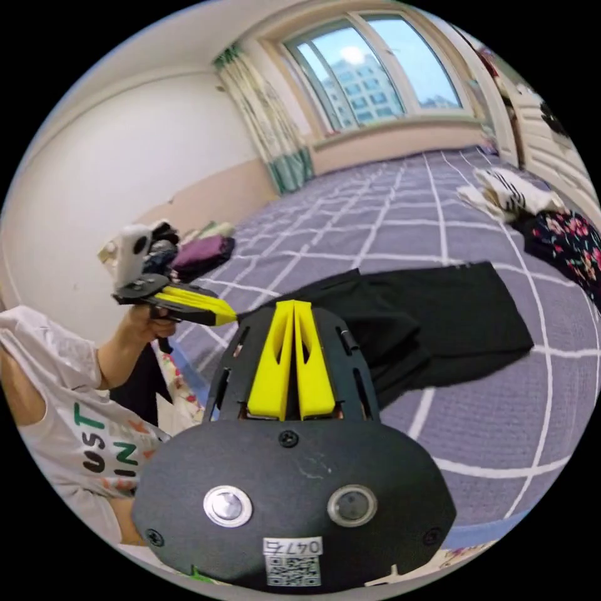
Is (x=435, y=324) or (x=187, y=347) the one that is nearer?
(x=435, y=324)

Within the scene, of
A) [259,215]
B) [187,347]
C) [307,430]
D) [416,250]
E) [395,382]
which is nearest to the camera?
[307,430]

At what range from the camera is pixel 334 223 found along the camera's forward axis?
22.29 inches

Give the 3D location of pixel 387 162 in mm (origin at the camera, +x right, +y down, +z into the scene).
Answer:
(749, -1229, 1134)

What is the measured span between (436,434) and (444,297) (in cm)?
18.5

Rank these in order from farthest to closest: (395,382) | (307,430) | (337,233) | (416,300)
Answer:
(337,233) → (416,300) → (395,382) → (307,430)

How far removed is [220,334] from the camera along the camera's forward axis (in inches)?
14.42

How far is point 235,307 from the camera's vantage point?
42.4 cm

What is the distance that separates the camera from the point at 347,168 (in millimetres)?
1384

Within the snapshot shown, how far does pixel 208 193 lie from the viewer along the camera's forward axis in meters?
1.271

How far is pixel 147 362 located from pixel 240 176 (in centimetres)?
178.7

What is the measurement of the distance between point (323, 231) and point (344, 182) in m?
0.775

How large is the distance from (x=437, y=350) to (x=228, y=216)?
177.0 centimetres

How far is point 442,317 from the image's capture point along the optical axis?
0.634ft

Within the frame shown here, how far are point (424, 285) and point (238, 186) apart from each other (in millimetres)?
1851

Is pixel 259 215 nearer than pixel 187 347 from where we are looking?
No

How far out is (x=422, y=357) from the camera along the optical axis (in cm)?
17.3

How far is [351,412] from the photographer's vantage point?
0.186ft

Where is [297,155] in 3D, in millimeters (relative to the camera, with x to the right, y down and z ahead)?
(-44, -1511, 1428)

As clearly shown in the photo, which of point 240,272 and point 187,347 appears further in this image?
point 240,272

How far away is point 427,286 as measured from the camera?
238 millimetres

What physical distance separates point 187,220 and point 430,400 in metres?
1.711

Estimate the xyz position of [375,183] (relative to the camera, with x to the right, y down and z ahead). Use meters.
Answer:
(0.398, -0.644, 0.771)
